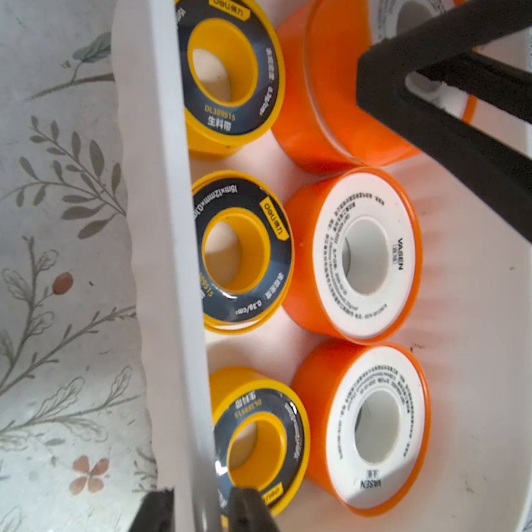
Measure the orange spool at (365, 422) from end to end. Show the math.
Physical span ≈ 7.0 cm
Edge pixels: (353, 344), (381, 513)
Apparent span = √((381 − 353)² + (513 − 344)²) = 171 px
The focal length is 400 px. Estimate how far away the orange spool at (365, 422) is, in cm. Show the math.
Distance from the camera = focal length × physical span / apparent span = 400 × 7.0 / 171 = 16.4 cm
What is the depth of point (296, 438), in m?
0.15
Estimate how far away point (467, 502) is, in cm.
16.7
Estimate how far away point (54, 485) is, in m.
0.13
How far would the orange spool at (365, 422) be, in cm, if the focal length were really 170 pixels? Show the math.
Distance from the camera = focal length × physical span / apparent span = 170 × 7.0 / 171 = 7.0 cm
